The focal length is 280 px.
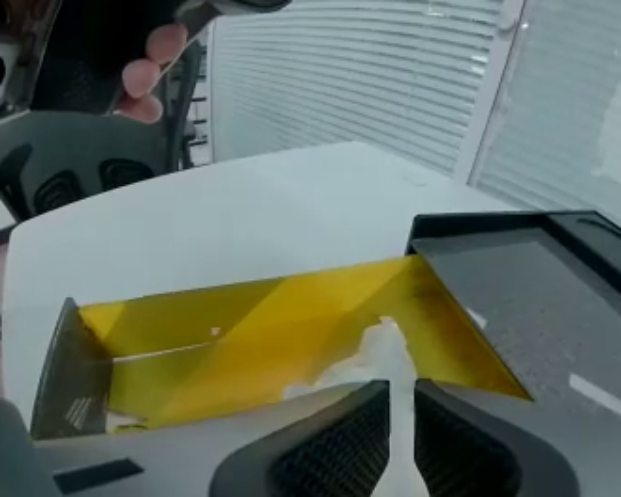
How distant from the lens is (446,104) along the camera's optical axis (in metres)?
0.427

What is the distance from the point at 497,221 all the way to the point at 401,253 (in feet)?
0.341

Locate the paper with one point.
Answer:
(386, 492)

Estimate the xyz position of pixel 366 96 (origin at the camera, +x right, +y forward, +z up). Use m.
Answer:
(0.102, 0.558, 0.323)

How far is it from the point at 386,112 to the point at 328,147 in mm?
146

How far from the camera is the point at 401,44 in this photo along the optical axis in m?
0.450

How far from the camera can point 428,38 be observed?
40.6 centimetres

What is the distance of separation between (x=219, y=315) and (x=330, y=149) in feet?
1.384

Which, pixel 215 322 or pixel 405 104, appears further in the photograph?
pixel 405 104

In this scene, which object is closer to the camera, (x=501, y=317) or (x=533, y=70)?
(x=501, y=317)

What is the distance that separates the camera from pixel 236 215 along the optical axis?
32.2cm

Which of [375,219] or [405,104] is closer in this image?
[375,219]

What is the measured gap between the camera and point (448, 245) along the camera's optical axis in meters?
0.184

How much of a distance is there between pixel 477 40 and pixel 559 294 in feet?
1.439

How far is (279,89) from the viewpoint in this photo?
775mm

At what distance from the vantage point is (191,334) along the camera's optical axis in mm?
181

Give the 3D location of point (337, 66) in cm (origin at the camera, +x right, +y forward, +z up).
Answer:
(3.9, 58.9, 41.1)

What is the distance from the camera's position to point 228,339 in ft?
0.616
